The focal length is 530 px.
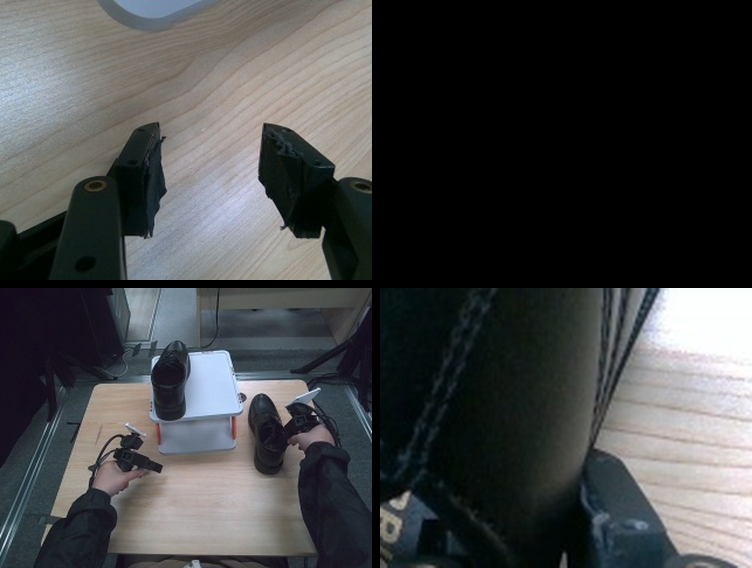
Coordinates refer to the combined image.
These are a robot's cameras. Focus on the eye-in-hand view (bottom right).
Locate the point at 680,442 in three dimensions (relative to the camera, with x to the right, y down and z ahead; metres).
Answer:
(0.027, 0.004, 0.134)

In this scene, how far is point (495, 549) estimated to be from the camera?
68mm

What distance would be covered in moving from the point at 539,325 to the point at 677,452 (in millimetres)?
79

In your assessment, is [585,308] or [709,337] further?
[709,337]

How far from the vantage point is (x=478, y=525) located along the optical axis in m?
0.065

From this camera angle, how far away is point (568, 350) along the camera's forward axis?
6.9 cm

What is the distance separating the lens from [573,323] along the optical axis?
69 mm

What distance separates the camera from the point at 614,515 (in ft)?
0.260

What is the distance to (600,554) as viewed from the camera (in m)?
0.077

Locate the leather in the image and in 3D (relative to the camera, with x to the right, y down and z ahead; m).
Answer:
(549, 391), at (-0.002, -0.005, 0.068)

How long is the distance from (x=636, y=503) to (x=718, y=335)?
0.061m

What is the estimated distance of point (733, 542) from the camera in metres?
0.136

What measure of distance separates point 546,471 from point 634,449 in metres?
0.066

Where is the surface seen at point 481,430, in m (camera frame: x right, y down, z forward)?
(-0.010, 0.000, 0.062)

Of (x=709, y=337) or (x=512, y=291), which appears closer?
(x=512, y=291)

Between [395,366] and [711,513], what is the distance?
0.103 metres

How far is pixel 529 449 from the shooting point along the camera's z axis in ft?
0.225
